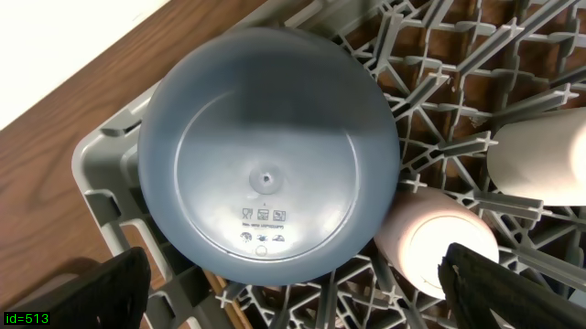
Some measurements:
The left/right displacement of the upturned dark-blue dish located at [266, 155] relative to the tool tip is 1.5 centimeters to the left.
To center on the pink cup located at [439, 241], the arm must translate right.
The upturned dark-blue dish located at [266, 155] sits 18.8 centimeters from the camera.
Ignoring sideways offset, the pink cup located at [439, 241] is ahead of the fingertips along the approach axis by 7.0 centimeters.
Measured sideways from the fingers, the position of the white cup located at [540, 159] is 16.3 centimeters to the right.
